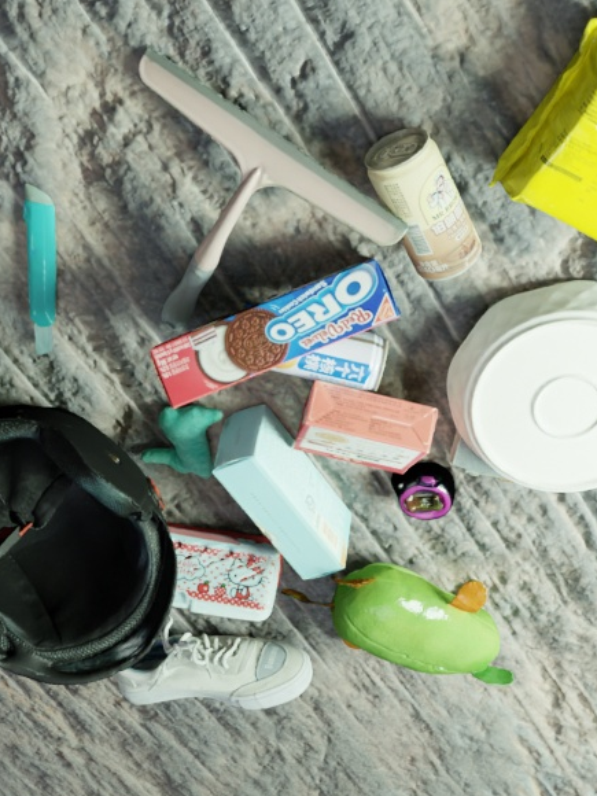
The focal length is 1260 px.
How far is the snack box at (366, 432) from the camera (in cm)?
115.6
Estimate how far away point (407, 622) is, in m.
1.266
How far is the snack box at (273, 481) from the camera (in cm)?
122.4
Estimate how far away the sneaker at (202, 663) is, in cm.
140.3
